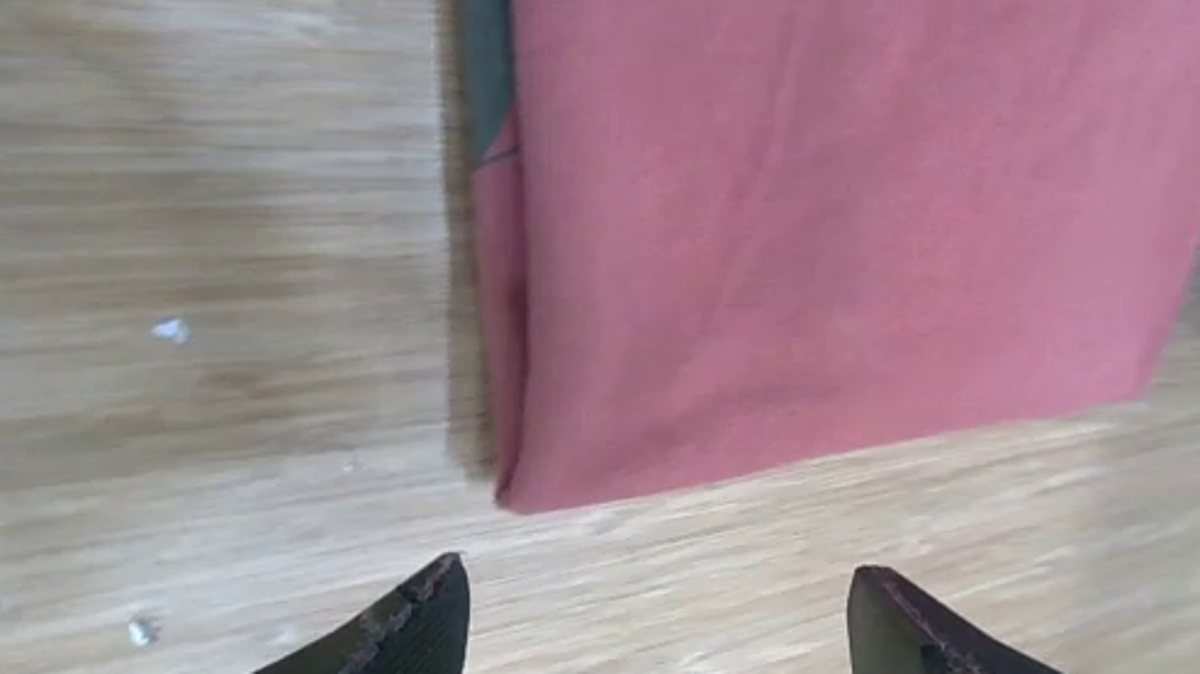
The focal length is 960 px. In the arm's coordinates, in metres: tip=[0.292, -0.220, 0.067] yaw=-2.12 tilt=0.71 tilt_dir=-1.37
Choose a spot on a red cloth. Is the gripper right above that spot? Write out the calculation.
Red cloth: at (865, 171)
Going straight down, the gripper lands at: (549, 483)
Offset right in the image ≈ 0.076 m
Offset up in the image ≈ 0.051 m
Image right, in the arm's axes = (cos(yaw), sin(yaw)) = (cos(-2.12), sin(-2.12)) = (-0.522, -0.853)
Image up, in the arm's axes = (-sin(yaw), cos(yaw)) = (0.853, -0.522)
Move = offset right × image right + offset up × image up = 0.076 × (-0.522, -0.853) + 0.051 × (0.853, -0.522) = (0.004, -0.091) m
Target = tip + move = (0.292, -0.220) + (0.004, -0.091) = (0.296, -0.311) m
Distance to move = √(0.004² + (-0.091)²) = 0.091 m
Lined up (within 0.02 m)? 0.091 ≥ 0.02, so no
